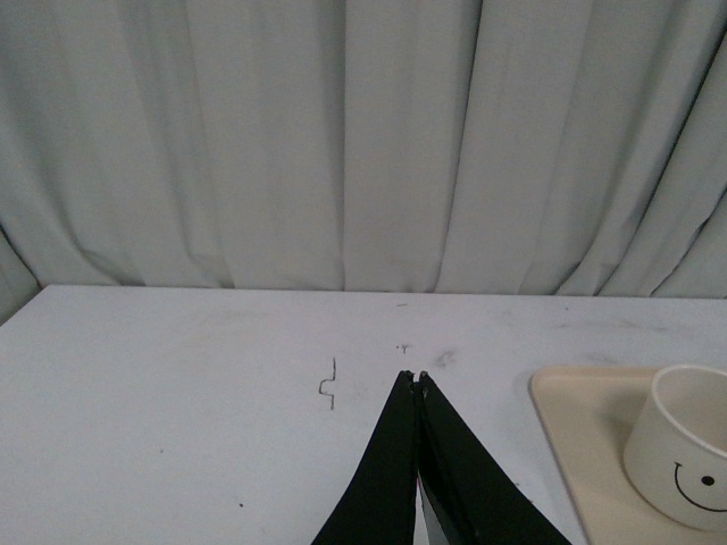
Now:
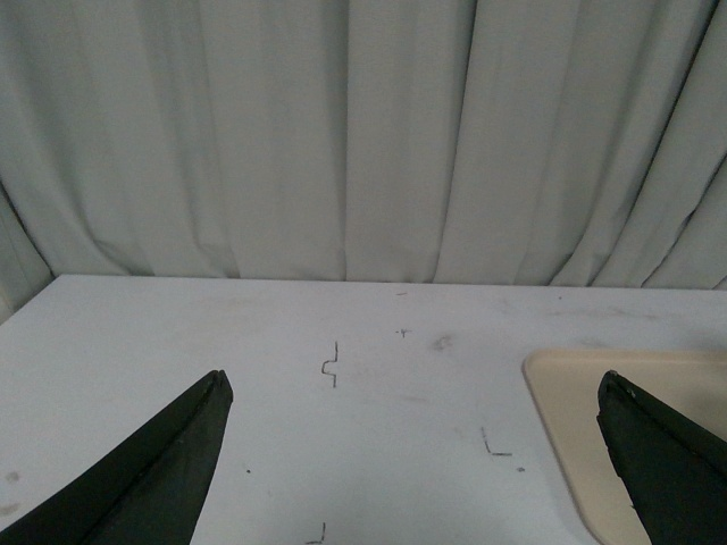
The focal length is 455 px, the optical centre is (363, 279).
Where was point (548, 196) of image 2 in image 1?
[555, 205]
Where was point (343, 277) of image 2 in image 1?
[341, 287]
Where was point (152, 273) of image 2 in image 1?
[143, 283]
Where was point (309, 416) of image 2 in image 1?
[305, 441]
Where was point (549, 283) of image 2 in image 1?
[555, 292]
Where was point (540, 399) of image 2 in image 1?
[547, 421]
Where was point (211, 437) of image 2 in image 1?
on the gripper
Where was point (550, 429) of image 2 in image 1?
[559, 456]
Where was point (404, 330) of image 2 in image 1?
[405, 345]
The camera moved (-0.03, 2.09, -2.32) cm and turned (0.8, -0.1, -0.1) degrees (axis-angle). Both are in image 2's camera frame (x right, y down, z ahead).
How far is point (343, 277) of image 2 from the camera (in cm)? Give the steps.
In image 1: (341, 287)
Lens distortion: small
Without the rotation = (341, 287) rotated by (-0.8, 0.1, 0.1) degrees = (342, 293)
Disparity in y = 293 - 277 = 16 px
Pixels from centre = 293 - 279 = 14 px
Depth = (focal length * move down - pixels from centre * move ahead) / disparity = (455 * 2.09 - 14 * (-2.32)) / 16 = (950.95 - (-32.48)) / 16 = 983.43 / 16 = 61.5 cm
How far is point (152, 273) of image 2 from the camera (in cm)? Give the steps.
In image 1: (143, 283)
Lens distortion: small
Without the rotation = (143, 283) rotated by (-0.8, 0.1, 0.1) degrees = (144, 289)
Disparity in y = 289 - 273 = 16 px
Pixels from centre = 289 - 279 = 10 px
Depth = (focal length * move down - pixels from centre * move ahead) / disparity = (455 * 2.09 - 10 * (-2.32)) / 16 = (950.95 - (-23.2)) / 16 = 974.15 / 16 = 60.9 cm
